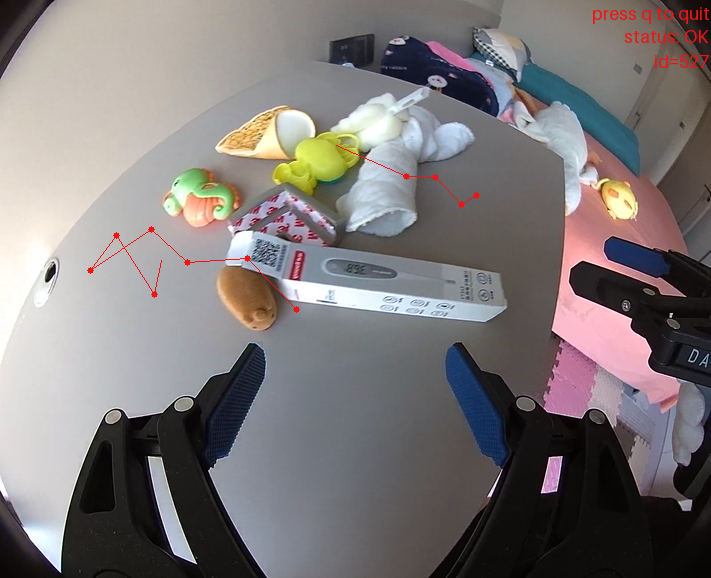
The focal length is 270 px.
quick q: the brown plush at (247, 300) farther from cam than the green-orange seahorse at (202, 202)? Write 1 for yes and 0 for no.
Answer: 0
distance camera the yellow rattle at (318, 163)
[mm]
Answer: 209
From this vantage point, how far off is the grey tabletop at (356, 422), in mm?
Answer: 145
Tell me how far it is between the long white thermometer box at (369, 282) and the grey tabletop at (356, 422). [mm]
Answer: 83
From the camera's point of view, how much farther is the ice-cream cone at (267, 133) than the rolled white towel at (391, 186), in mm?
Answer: 40
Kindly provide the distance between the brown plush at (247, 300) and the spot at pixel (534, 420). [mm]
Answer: 145
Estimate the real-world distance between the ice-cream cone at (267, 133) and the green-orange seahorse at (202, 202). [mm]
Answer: 86
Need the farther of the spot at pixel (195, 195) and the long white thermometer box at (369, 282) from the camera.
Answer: spot at pixel (195, 195)
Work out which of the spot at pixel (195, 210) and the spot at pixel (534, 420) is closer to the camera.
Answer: spot at pixel (534, 420)
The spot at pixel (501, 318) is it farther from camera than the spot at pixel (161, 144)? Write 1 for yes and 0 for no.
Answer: 0
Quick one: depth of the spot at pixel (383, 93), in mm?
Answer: 341
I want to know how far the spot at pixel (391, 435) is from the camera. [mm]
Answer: 143
